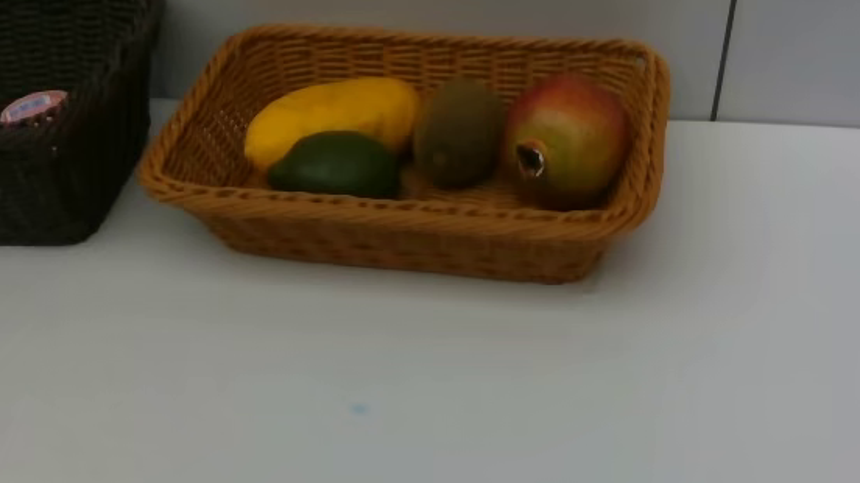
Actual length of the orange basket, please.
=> 29.8 centimetres
